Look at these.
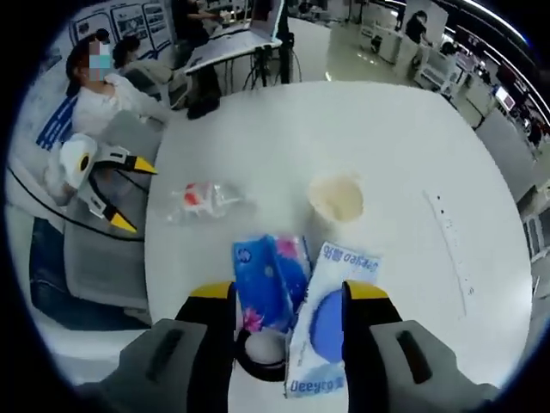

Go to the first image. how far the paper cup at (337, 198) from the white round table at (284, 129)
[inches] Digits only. 9.5
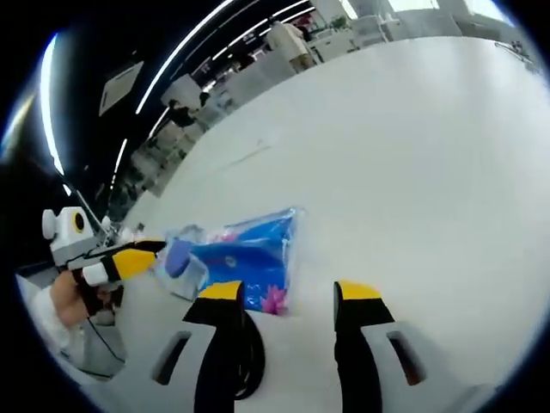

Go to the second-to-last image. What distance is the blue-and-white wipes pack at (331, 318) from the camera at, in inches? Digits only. 7.1
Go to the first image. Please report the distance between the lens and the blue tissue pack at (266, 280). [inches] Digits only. 8.7
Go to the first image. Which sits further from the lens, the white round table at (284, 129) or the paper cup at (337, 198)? white round table
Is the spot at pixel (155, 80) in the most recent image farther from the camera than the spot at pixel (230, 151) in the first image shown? Yes.
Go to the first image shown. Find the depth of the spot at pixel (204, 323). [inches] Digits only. 2.4
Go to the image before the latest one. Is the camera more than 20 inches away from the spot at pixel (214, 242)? No.
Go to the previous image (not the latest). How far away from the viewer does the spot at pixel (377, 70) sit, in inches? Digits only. 89.2
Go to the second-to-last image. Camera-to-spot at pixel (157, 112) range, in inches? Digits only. 26.8
